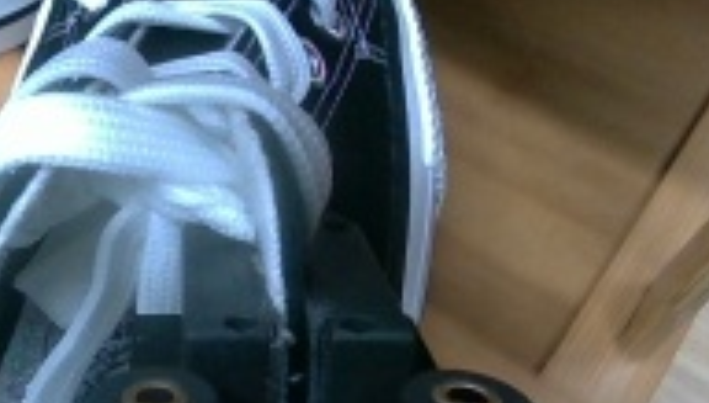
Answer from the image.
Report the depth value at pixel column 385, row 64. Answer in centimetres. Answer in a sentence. Pixel column 385, row 64 appears at a camera distance of 14.3 centimetres.
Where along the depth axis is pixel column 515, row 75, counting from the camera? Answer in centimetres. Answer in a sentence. Looking through the camera, pixel column 515, row 75 is about 23.2 centimetres away.
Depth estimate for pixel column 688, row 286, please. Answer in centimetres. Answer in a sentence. Seen from the camera, pixel column 688, row 286 lies at a depth of 16.1 centimetres.
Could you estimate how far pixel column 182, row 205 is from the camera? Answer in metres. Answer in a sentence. Measured from the camera, pixel column 182, row 205 is 0.103 metres away.
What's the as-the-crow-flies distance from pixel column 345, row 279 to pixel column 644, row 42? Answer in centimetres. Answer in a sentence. As the crow flies, pixel column 345, row 279 to pixel column 644, row 42 is 17.9 centimetres.
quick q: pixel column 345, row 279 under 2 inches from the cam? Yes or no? No
